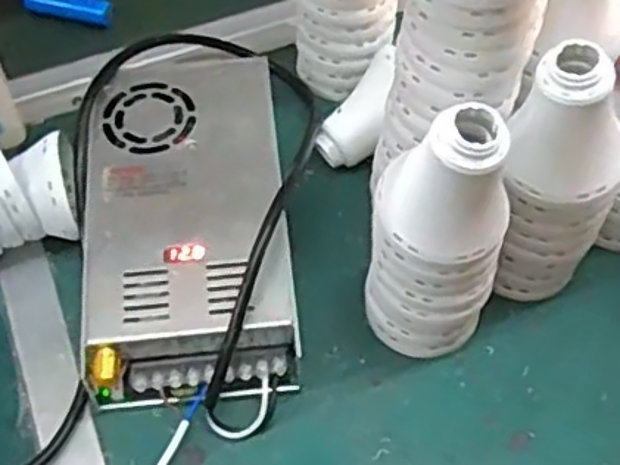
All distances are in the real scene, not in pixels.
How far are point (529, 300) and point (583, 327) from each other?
0.115 feet

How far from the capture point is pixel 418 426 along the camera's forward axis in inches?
18.35

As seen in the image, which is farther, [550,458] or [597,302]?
[597,302]

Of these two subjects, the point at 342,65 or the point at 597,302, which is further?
the point at 342,65

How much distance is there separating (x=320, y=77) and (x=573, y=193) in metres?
0.227

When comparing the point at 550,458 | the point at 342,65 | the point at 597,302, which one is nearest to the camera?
the point at 550,458

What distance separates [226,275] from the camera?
467 millimetres

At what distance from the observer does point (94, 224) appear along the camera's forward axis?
1.576ft

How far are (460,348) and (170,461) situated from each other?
0.176 metres

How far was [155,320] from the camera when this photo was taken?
45.3 centimetres

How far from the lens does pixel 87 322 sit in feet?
1.472

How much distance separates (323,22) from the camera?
21.58 inches

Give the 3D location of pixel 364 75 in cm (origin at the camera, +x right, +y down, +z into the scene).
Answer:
(3.6, -10.4, 55.6)

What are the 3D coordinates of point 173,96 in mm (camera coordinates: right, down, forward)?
(-88, -87, 536)

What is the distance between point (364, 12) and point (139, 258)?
21.1 centimetres

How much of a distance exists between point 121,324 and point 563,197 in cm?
24.0

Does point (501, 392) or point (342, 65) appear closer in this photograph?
point (501, 392)

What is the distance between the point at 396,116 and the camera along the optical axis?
46.0cm

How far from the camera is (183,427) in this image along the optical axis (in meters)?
0.451

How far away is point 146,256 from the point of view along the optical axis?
1.539ft

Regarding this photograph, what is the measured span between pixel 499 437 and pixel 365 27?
267mm

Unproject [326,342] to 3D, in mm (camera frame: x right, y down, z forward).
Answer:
(9, 64, 492)

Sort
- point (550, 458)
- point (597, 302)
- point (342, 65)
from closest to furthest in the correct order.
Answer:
point (550, 458) → point (597, 302) → point (342, 65)
